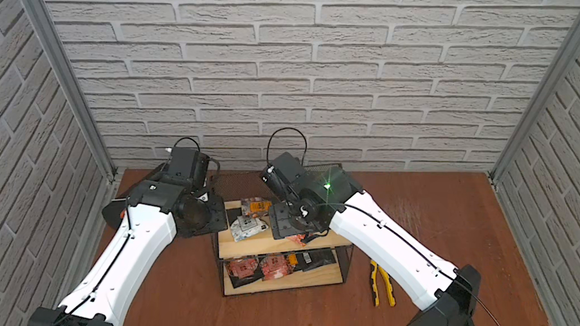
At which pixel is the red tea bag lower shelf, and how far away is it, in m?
(241, 268), 0.993 m
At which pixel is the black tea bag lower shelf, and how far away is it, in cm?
(308, 259), 100.9 cm
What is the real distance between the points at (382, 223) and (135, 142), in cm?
85.3
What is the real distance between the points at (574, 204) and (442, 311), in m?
0.656
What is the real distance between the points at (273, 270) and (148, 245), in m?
0.496
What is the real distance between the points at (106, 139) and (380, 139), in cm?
79.4
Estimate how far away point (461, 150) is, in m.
1.206
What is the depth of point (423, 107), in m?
1.093
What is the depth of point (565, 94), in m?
0.984
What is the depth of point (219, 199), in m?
0.764
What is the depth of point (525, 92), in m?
1.055
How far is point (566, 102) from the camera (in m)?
0.979
